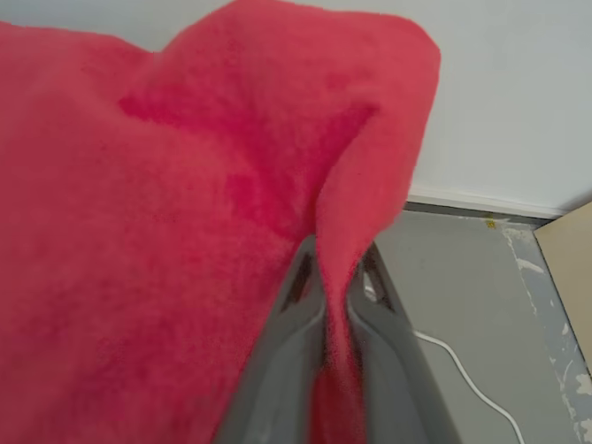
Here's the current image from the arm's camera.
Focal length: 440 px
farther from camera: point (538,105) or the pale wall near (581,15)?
point (538,105)
